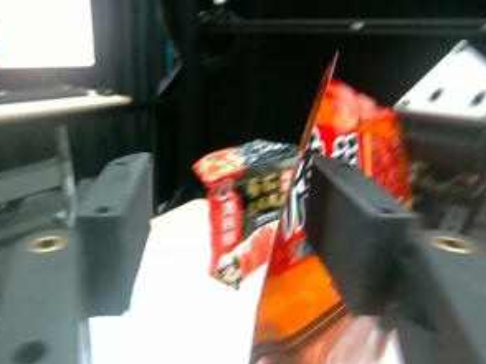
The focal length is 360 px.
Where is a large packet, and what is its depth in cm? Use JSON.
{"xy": [243, 171], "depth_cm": 41.3}
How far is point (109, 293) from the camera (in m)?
0.086
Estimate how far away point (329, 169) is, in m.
0.101
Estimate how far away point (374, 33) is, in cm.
106.2
